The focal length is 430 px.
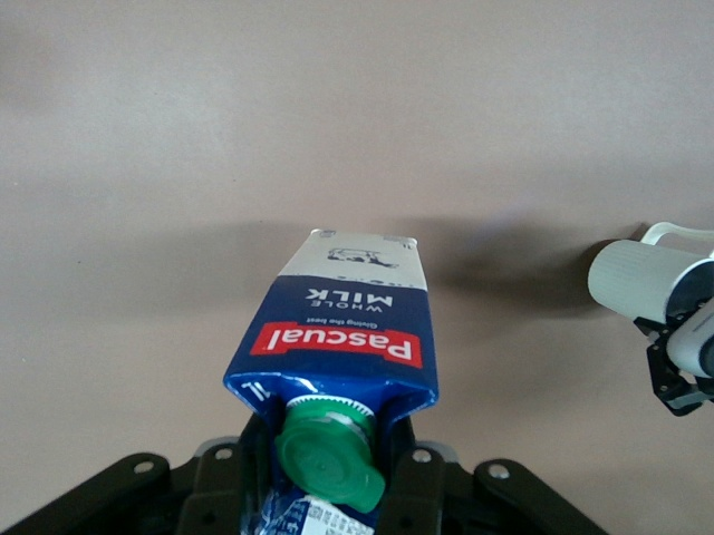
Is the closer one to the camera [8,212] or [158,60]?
[158,60]

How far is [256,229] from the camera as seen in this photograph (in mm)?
475

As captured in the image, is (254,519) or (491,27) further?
(491,27)

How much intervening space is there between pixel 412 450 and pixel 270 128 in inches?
15.56

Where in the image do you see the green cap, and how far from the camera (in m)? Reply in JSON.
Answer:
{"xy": [328, 450], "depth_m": 0.125}

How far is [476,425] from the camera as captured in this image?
1.781 feet

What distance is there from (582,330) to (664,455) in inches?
8.59

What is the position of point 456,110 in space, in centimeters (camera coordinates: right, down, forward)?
(9.8, -16.4, 43.8)

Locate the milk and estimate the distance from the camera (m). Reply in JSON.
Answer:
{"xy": [347, 322], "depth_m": 0.156}

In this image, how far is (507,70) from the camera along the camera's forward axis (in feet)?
1.401

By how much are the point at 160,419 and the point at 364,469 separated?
0.509m

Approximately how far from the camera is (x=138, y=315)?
505mm

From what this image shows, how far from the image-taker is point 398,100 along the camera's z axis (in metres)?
0.436

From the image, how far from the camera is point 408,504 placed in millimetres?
90

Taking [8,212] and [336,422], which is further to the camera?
[8,212]

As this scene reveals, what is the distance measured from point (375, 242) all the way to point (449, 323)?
284 millimetres

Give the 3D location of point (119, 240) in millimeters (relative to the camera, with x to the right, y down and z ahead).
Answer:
(-269, -36, 480)

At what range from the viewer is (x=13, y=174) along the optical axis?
0.460m

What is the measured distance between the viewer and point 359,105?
438mm
